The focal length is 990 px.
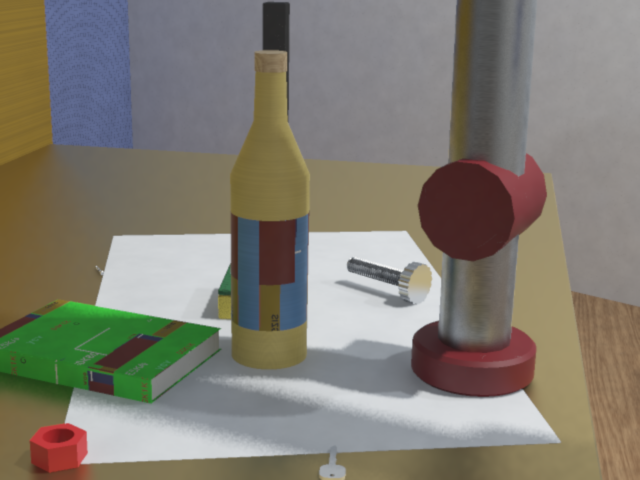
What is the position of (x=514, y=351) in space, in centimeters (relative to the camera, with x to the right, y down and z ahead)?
(18.2, 10.5, 93.2)

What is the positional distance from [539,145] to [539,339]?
2682mm

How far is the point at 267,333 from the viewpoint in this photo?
37.62 inches

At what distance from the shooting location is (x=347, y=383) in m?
0.940

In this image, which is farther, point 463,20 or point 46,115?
point 46,115

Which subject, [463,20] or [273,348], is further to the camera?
[273,348]

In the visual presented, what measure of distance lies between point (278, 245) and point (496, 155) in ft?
0.713

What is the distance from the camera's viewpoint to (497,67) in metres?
0.851

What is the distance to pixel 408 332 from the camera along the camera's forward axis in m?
1.066

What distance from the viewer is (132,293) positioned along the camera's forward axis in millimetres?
1166

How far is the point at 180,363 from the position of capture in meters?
0.937

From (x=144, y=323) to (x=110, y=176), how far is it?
77.2cm

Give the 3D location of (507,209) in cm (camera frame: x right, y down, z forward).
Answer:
(16.2, -2.6, 86.0)

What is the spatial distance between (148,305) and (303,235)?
0.875ft

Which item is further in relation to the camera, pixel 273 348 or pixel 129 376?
pixel 273 348

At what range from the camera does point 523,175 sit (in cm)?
89.9

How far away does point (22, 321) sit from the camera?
39.79 inches
